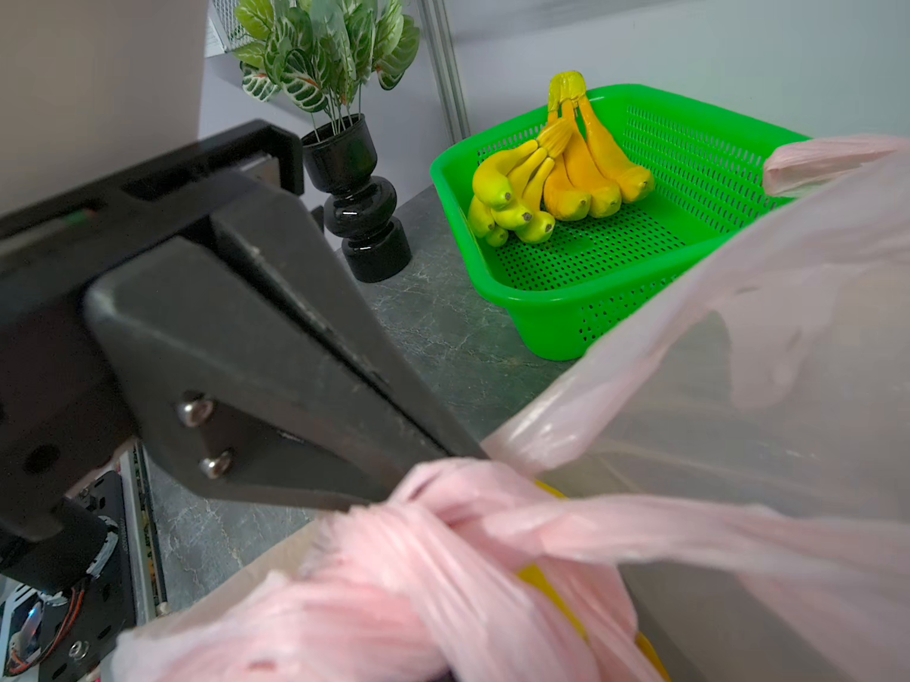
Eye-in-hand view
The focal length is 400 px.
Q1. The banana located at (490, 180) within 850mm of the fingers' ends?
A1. yes

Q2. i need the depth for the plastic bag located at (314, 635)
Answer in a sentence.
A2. The camera's distance to the plastic bag located at (314, 635) comes out to 59mm.

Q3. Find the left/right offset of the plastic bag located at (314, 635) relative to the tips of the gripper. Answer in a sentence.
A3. In the left-right direction, the plastic bag located at (314, 635) is displaced from the claw by 13mm to the left.

